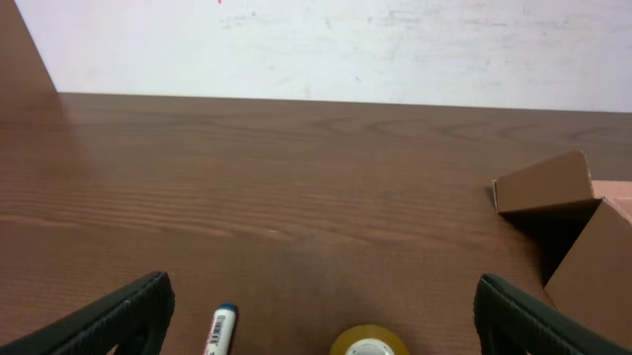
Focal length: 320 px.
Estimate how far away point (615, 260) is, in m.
0.20
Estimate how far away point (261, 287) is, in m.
0.27
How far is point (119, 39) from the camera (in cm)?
54.0
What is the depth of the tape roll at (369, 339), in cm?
21.5
